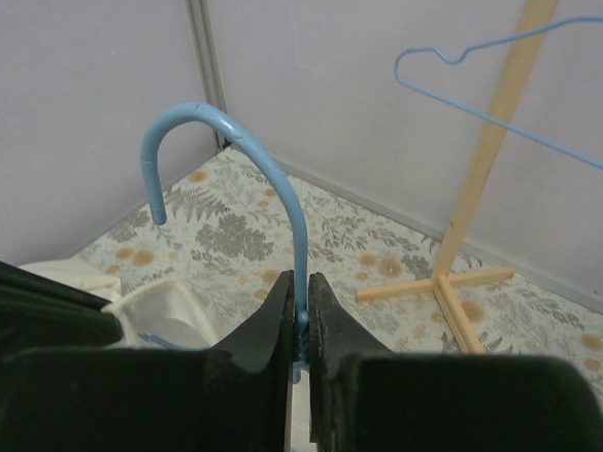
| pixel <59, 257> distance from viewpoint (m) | 0.775 |
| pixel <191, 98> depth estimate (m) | 0.881 |
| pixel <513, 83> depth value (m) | 0.403 |
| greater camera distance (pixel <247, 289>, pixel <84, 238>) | pixel <84, 238> |
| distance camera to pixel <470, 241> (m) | 0.743 |
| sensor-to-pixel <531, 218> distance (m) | 0.647 |
